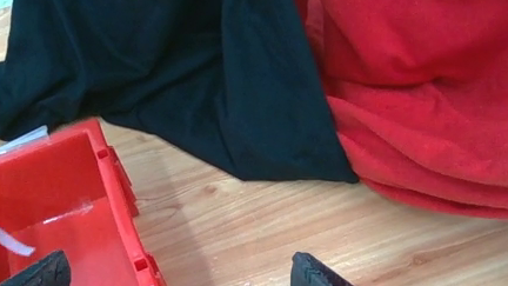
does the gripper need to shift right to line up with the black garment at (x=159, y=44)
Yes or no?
no
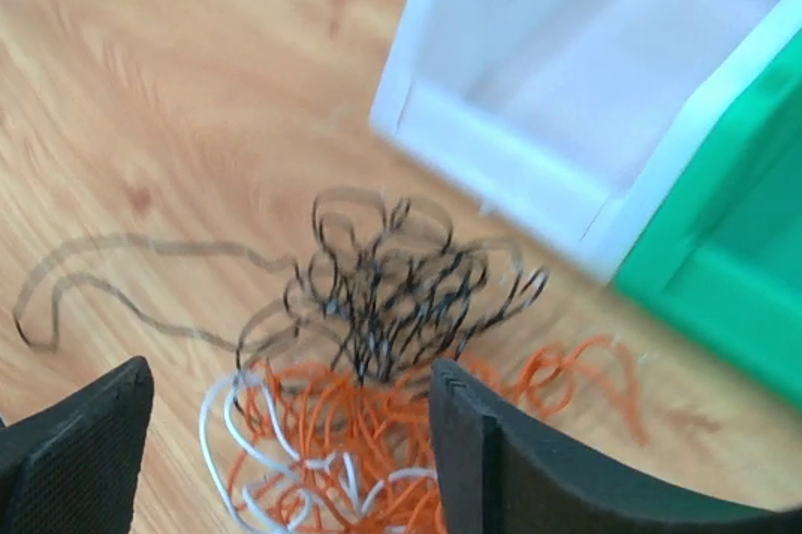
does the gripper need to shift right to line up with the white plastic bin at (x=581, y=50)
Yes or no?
yes
